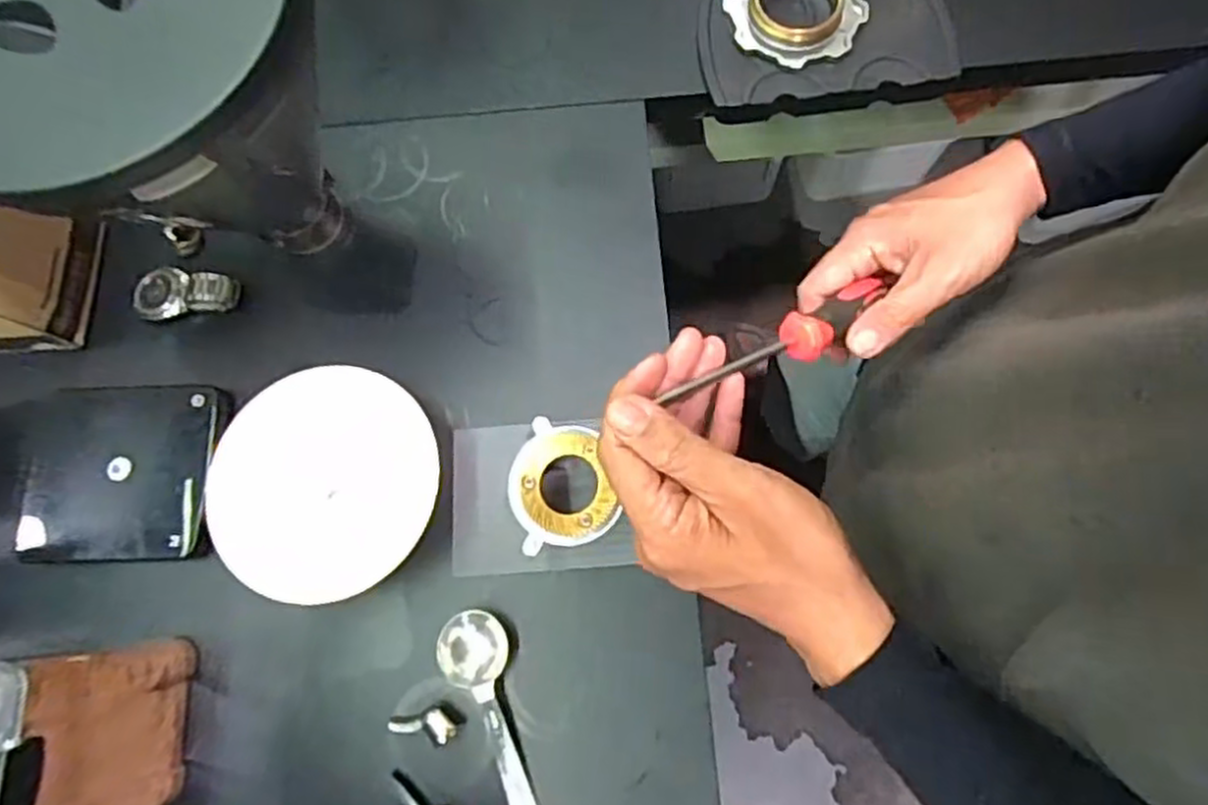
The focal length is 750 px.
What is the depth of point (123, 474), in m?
0.51
